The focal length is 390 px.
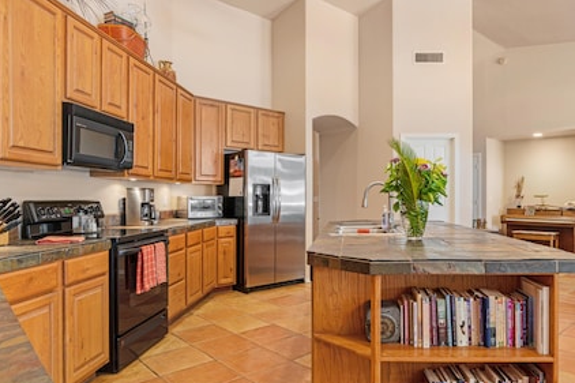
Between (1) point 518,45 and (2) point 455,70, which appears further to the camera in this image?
(1) point 518,45

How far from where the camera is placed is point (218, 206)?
5.00 metres

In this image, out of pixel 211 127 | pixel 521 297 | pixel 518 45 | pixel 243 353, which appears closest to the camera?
pixel 521 297

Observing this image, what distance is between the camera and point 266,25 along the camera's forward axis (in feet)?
19.4

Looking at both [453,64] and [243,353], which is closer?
[243,353]

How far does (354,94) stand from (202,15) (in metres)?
2.34

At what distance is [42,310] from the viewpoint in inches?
85.3

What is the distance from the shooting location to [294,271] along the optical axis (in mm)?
5140

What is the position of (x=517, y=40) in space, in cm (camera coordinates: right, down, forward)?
(398, -262, 618)

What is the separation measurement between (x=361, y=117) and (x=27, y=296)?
15.3ft

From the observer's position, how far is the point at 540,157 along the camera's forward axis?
705 centimetres

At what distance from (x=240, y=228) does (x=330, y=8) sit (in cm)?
335

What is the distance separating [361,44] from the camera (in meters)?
5.74

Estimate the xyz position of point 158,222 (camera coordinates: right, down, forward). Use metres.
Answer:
(-1.27, 0.32, 4.20)

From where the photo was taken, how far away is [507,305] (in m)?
1.61

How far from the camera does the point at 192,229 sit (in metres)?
4.10

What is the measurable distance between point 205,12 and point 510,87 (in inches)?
210

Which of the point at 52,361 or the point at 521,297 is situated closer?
the point at 521,297

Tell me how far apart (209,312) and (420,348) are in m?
2.81

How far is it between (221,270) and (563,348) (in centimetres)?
349

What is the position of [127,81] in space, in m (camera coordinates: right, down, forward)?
(-1.28, -0.91, 3.43)

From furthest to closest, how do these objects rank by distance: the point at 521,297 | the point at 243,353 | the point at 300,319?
the point at 300,319 → the point at 243,353 → the point at 521,297

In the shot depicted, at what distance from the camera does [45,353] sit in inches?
86.1
